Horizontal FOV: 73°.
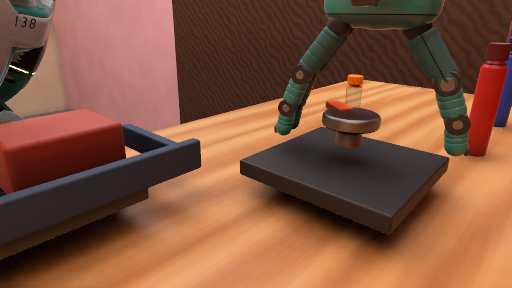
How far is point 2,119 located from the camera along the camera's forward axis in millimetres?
828

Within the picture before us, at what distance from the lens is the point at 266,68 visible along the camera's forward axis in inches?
59.96

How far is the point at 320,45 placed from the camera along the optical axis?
0.29 meters

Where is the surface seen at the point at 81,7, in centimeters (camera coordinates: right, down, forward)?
(-134.7, -105.4, 265.7)

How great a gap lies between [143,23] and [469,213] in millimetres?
2216

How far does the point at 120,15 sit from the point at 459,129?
2.45 m

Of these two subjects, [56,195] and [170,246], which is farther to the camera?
[170,246]

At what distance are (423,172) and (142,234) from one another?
0.23m

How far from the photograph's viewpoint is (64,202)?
0.713 ft

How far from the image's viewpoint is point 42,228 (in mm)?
211

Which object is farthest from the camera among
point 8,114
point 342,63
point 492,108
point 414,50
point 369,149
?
point 342,63

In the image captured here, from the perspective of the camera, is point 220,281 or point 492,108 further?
point 492,108

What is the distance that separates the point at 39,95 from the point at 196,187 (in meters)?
3.44

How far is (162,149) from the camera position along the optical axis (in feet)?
0.88

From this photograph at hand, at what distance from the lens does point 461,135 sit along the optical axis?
0.28m

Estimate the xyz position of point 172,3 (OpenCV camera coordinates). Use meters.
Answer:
(-0.447, -0.751, 1.840)

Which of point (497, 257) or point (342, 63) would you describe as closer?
point (497, 257)

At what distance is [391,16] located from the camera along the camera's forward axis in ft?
0.85

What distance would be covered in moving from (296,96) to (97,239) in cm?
20.0

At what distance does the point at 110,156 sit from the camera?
0.880ft

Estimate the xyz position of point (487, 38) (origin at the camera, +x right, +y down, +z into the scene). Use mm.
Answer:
(649, -296, 965)

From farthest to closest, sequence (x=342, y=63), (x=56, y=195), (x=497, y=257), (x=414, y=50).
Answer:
(x=342, y=63)
(x=414, y=50)
(x=497, y=257)
(x=56, y=195)

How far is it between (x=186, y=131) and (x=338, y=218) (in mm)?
280
